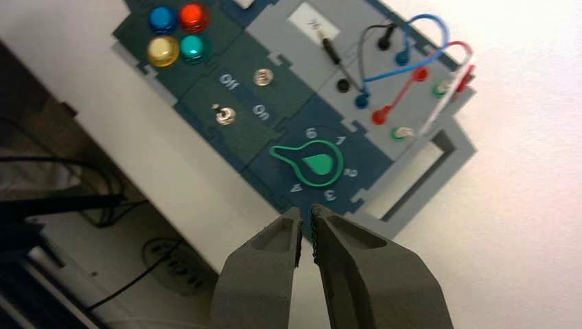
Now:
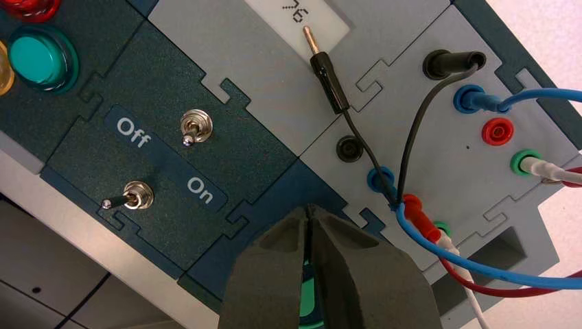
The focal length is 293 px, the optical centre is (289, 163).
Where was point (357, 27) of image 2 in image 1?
[344, 29]
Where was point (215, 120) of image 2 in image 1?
[273, 74]
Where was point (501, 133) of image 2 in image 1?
[423, 75]
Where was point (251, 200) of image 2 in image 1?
[289, 117]
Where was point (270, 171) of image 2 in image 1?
[300, 100]
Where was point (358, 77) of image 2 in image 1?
[346, 50]
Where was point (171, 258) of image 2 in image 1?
[239, 156]
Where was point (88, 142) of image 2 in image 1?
[204, 88]
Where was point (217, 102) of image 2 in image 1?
[275, 65]
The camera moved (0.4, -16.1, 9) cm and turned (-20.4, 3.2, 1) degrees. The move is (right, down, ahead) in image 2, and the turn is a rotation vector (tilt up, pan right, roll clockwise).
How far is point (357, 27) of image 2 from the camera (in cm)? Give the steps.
Same point in image 1: (344, 29)
Lens distortion: small
With the camera's turn undone = (344, 29) rotated by (20.4, -3.2, -1) degrees = (336, -128)
Disparity in y = -128 - 27 = -155 px
Pixels from centre = -128 - 163 = -291 px
Depth = (focal length * move down - pixels from centre * move ahead) / disparity = (293 * (-16.1) - (-291) * 9) / (-155) = (-4717.3 - (-2619)) / (-155) = -2098.3 / (-155) = 13.5 cm
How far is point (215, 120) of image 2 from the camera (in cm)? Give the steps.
Same point in image 1: (273, 74)
Lens distortion: small
With the camera's turn undone = (273, 74) rotated by (20.4, -3.2, -1) degrees = (248, -61)
Disparity in y = -61 - 120 = -181 px
Pixels from centre = -61 - 163 = -224 px
Depth = (focal length * move down - pixels from centre * move ahead) / disparity = (293 * (-16.1) - (-224) * 9) / (-181) = (-4717.3 - (-2016)) / (-181) = -2701.3 / (-181) = 14.9 cm
